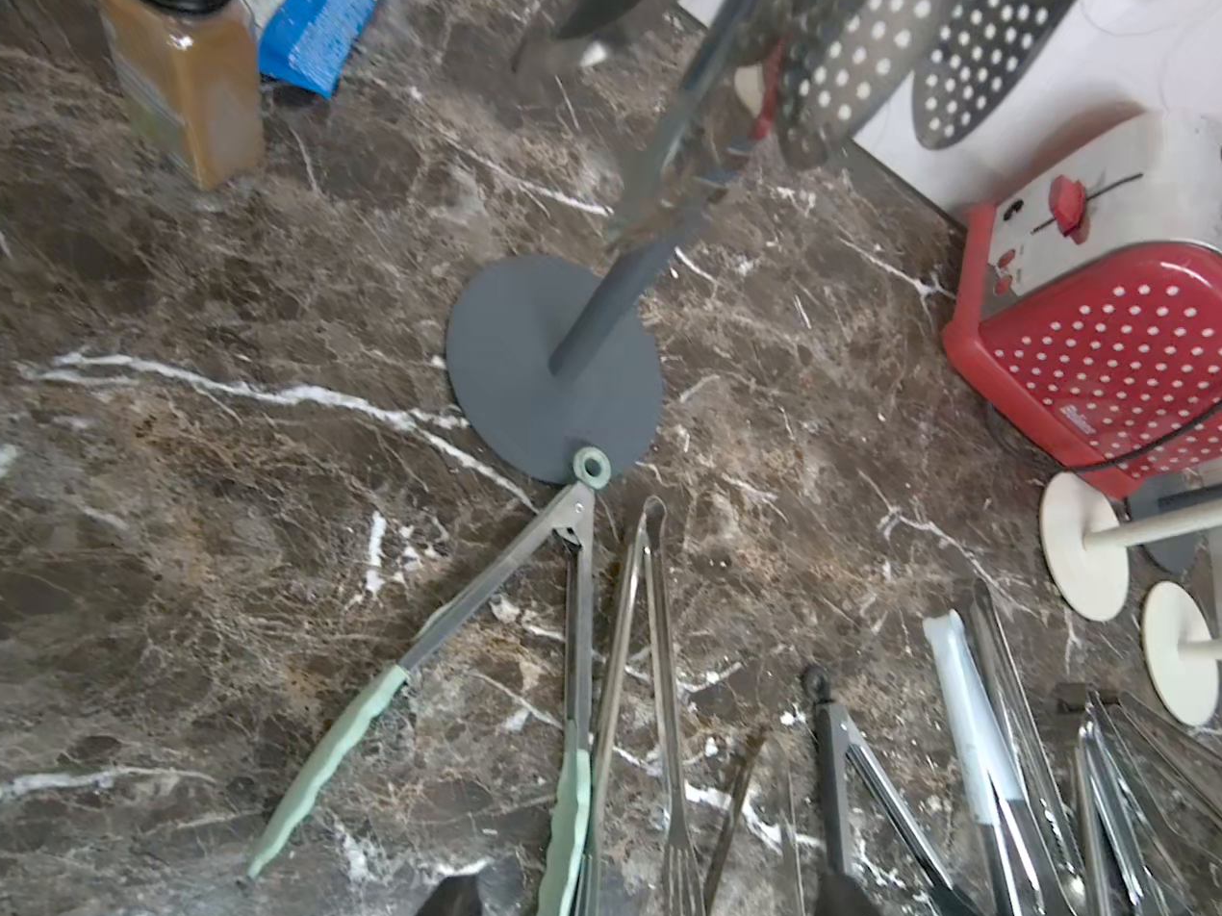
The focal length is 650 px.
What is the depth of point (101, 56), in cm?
31.3
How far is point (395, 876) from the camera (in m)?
0.303
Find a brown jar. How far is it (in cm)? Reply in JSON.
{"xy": [176, 20], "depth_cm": 24.5}
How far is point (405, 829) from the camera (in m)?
0.308
